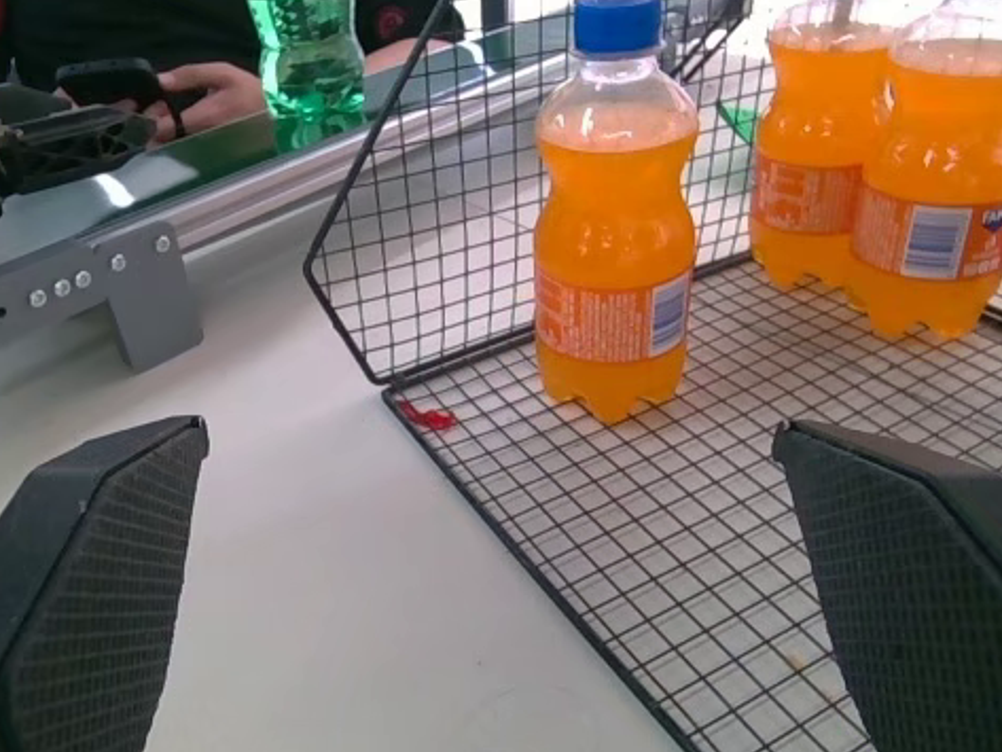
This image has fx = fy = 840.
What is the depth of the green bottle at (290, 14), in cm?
51.1
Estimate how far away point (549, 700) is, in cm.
24.9
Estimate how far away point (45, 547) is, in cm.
6.7
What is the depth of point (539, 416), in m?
0.36
